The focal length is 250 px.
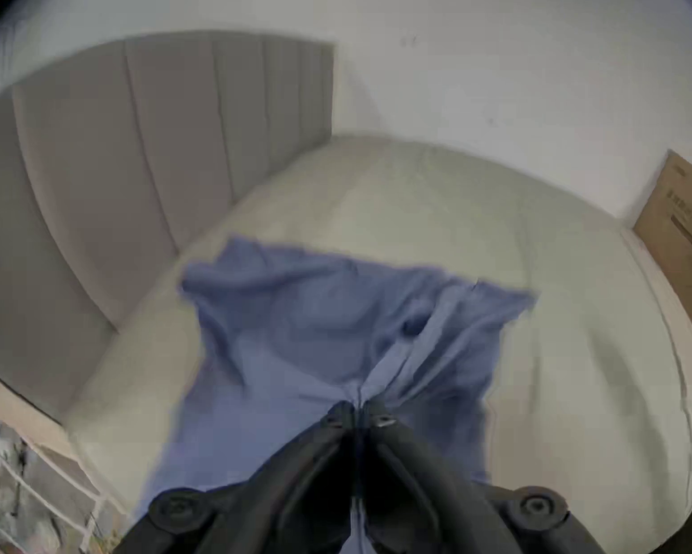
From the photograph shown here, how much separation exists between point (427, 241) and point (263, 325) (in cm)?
30.2

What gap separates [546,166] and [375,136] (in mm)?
712

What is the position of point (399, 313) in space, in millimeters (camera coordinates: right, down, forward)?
(61, 41, 284)

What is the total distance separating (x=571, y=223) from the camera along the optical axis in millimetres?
572

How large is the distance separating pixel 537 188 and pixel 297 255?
94.3 cm

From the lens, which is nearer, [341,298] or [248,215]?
[341,298]

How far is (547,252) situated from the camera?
0.432m

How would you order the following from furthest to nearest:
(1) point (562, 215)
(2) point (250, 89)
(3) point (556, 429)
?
(1) point (562, 215) > (2) point (250, 89) > (3) point (556, 429)

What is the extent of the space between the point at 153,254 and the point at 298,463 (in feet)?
1.272

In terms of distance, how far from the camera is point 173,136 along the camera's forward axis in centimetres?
28.4

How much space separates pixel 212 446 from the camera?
0.188 m

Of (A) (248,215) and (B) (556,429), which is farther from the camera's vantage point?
(A) (248,215)

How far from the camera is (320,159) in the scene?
0.771 m

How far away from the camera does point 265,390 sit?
0.233 meters

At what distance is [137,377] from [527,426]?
0.460m

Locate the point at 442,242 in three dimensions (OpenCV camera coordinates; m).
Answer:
(0.170, -0.063, 0.427)

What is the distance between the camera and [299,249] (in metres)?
0.403

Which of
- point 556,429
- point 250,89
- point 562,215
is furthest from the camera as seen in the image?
point 562,215

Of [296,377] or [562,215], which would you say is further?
[562,215]

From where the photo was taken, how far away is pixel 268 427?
20.2 cm

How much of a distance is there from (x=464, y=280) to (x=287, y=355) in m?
0.272

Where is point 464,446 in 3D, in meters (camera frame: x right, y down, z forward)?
(0.113, 0.161, 0.189)

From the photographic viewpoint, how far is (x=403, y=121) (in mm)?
859
